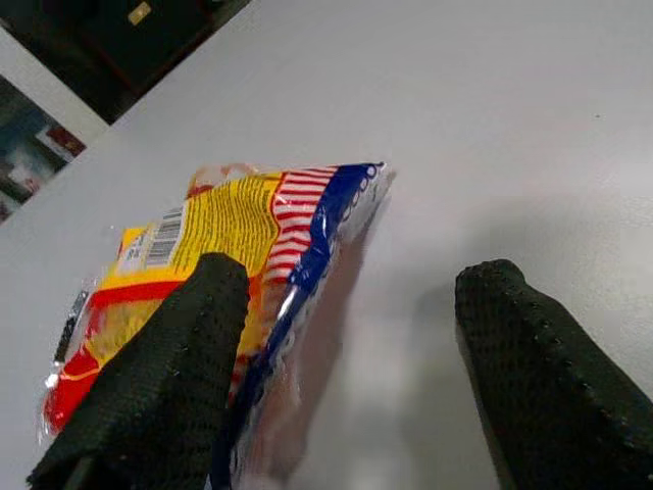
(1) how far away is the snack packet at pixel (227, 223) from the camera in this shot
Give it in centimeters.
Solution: 14.5 centimeters.
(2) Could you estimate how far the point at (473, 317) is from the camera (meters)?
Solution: 0.093 meters or so.
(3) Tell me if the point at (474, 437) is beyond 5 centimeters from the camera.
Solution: Yes
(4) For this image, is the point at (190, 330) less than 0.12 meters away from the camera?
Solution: Yes
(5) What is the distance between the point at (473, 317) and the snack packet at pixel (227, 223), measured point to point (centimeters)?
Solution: 8.9 centimeters or so.
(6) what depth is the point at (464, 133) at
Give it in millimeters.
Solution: Estimated at 136 millimeters.
